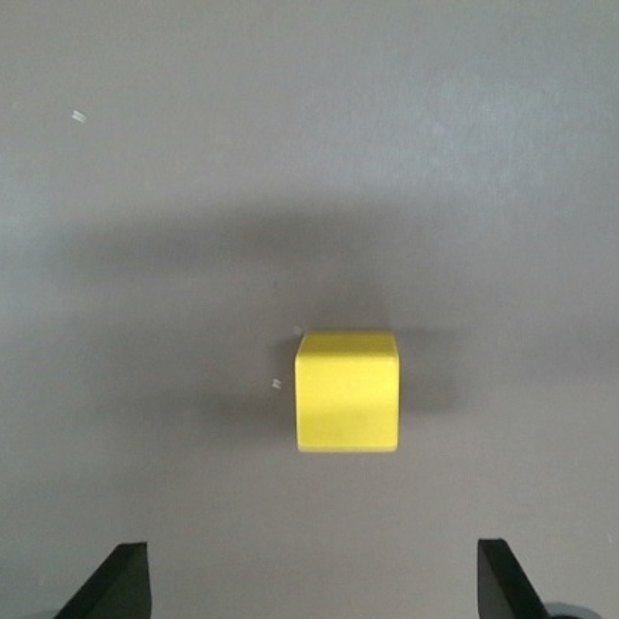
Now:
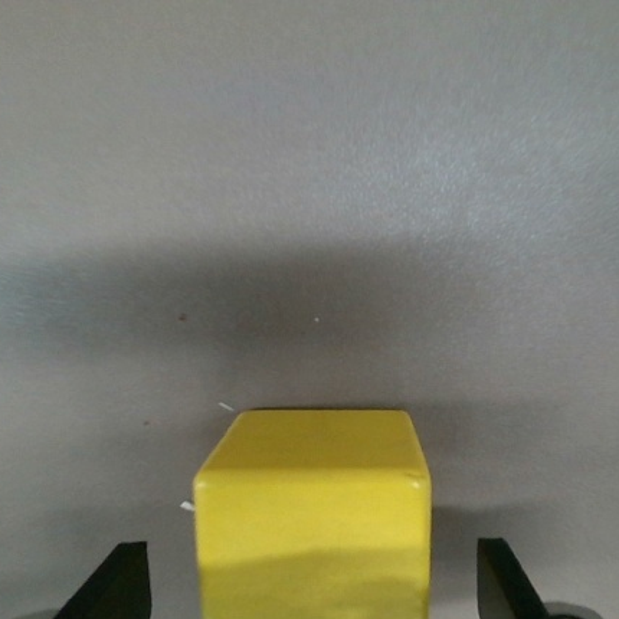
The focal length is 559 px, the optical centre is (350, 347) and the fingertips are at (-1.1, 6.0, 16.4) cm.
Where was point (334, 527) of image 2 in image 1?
[356, 379]
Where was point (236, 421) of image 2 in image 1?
[305, 335]
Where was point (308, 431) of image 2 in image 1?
[342, 339]
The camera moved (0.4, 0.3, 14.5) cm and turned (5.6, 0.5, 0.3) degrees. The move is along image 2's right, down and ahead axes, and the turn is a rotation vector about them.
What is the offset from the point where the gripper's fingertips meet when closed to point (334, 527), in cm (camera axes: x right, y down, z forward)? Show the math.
In image 1: (356, 379)
Lens distortion: small
Without the rotation = (356, 379) rotated by (-5.6, -0.5, -0.3) degrees = (351, 434)
Disparity in y = 434 − 527 = -93 px
Pixels from centre = 434 − 347 = 87 px
Depth = (focal length × move down − pixels from centre × move ahead) ÷ disparity = (559 × 0.3 − 87 × 14.5) ÷ (-93) = (167.7 − 1261.5) ÷ (-93) = -1093.8 ÷ (-93) = 11.8 cm
Right of the camera = (x − centre x) × depth ÷ focal length = (334 − 350) × 11.8 ÷ 559 = -0.3 cm
Down from the camera = (y − centre y) × depth ÷ focal length = (527 − 347) × 11.8 ÷ 559 = 3.8 cm
Offset = (right, down, depth) − fingertips = (-0.3, 3.8, 11.8) − (-1.1, 6.0, 16.4) = (0.8, -2.2, -4.6) cm
Would closing now pinch that exact spot? no
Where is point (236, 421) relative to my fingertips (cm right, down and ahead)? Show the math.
In image 1: (305, 335)
Lens distortion: small
Without the rotation = (305, 335) rotated by (-5.6, -0.5, -0.3) degrees = (300, 390)
Disparity in x = 300 − 236 = 64 px
Pixels from centre = 300 − 350 = -50 px
Depth = (focal length × move right − pixels from centre × move ahead) ÷ disparity = (559 × 0.4 − (-50) × 14.5) ÷ 64 = (223.6 − (-725)) ÷ 64 = 948.6 ÷ 64 = 14.8 cm
Right of the camera = (x − centre x) × depth ÷ focal length = (236 − 350) × 14.8 ÷ 559 = -3.0 cm
Down from the camera = (y − centre y) × depth ÷ focal length = (421 − 347) × 14.8 ÷ 559 = 2.0 cm
Offset = (right, down, depth) − fingertips = (-3.0, 2.0, 14.8) − (-1.1, 6.0, 16.4) = (-1.9, -4.0, -1.6) cm
Would closing now pinch that exact spot? no
